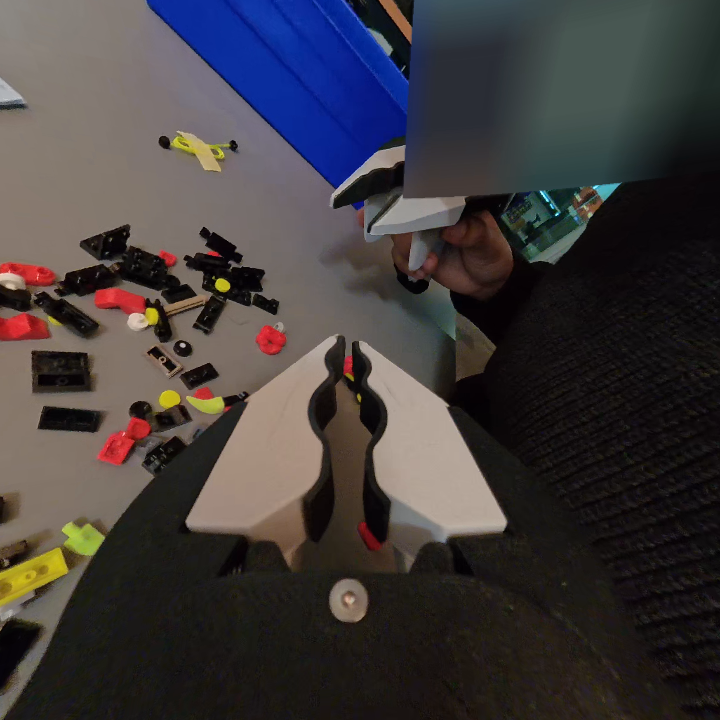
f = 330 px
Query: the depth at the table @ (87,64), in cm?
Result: I'd estimate 21.9 centimetres.
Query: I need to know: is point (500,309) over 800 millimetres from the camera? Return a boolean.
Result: False
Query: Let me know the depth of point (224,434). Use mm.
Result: Approximately 83 millimetres.
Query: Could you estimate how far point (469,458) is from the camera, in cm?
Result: About 7.8 centimetres.
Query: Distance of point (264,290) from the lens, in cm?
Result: The camera is 22.2 centimetres from point (264,290).
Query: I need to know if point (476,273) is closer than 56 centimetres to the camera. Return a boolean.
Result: True
